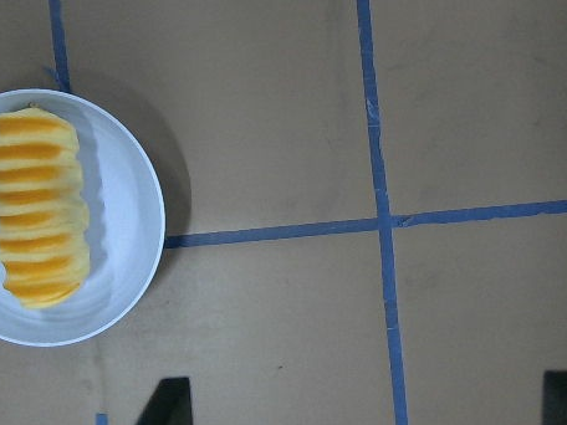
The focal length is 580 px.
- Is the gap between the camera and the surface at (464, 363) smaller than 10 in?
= no
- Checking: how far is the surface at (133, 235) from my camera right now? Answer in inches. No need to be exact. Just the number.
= 19
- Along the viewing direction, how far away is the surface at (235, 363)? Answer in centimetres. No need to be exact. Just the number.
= 48
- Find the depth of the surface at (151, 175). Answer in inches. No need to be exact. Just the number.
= 17
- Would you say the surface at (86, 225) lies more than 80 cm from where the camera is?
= no
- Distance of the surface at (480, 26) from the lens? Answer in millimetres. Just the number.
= 428
